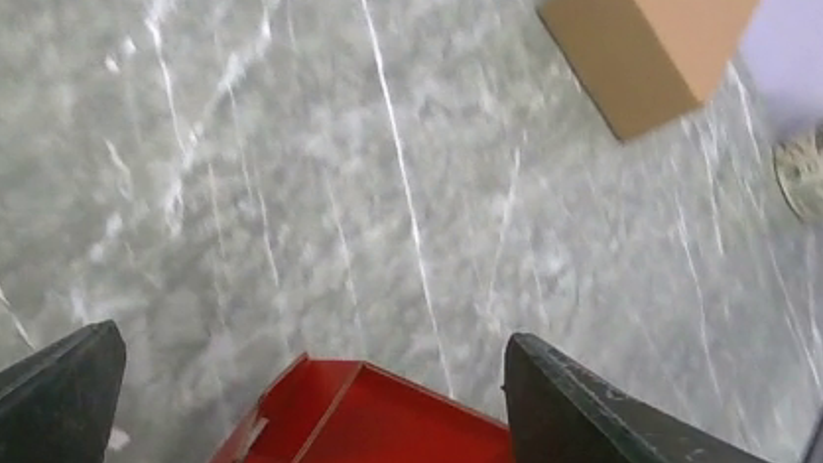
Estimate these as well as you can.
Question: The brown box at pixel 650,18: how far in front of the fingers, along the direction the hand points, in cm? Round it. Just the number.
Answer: 27

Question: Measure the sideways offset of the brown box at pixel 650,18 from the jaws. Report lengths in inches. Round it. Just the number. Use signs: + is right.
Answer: 6

